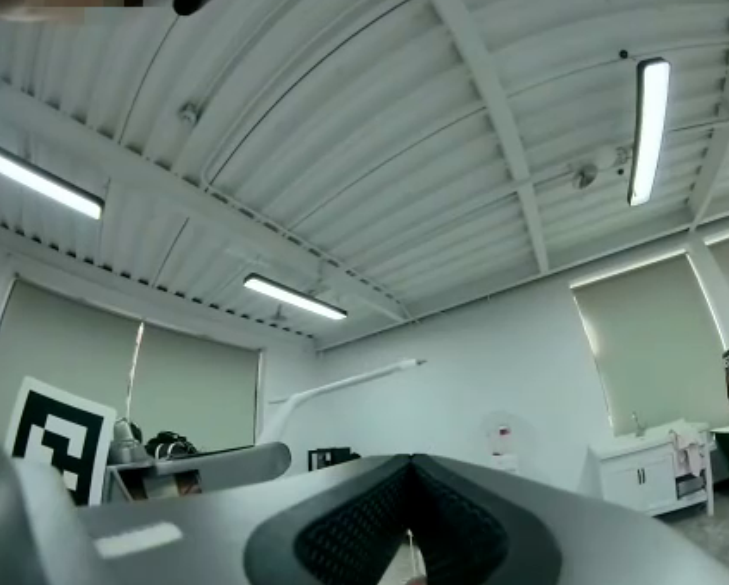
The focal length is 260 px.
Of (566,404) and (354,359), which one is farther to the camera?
(354,359)

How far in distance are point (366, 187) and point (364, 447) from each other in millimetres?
3218

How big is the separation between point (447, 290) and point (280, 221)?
6.763 feet

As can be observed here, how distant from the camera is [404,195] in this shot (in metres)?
1.892

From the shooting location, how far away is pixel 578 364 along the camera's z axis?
1987mm

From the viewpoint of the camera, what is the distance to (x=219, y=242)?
226.9 cm

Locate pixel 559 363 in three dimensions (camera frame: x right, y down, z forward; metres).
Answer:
(1.975, 0.690, 2.114)

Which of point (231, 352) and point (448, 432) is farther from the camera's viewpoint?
point (231, 352)

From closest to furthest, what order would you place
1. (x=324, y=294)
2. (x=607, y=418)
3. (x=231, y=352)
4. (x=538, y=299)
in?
(x=607, y=418), (x=538, y=299), (x=324, y=294), (x=231, y=352)

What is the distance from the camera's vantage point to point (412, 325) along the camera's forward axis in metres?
3.483

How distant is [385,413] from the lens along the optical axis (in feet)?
10.588

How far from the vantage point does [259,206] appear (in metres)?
1.937

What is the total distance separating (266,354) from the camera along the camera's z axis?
3.846 metres

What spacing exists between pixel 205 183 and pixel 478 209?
6.704 feet

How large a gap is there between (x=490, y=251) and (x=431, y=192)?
1028mm

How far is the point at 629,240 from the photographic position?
6.024ft

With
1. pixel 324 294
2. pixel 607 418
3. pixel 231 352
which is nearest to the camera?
pixel 607 418

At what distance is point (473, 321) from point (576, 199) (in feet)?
5.758

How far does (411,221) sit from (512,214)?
89.1 centimetres

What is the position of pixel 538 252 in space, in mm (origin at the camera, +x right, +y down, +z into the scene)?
(1626, -421, 2123)

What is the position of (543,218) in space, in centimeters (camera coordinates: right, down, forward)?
(158.0, -72.0, 198.2)

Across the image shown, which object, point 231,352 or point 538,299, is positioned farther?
point 231,352

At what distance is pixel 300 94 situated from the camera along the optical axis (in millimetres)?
1251
